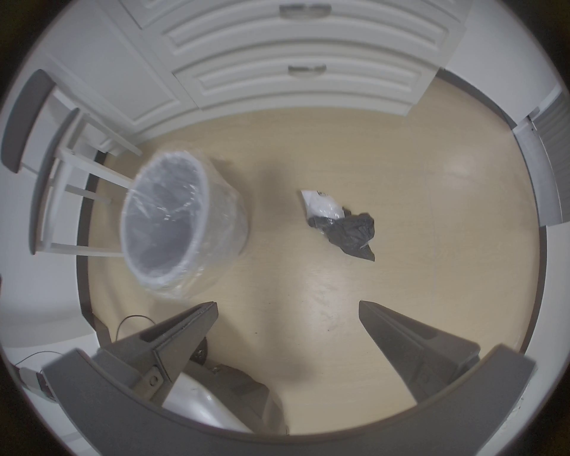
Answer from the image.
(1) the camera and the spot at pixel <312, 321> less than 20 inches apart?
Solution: yes
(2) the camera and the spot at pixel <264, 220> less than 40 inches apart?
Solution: yes
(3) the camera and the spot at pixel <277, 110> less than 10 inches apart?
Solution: no
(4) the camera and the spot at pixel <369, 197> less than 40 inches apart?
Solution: yes
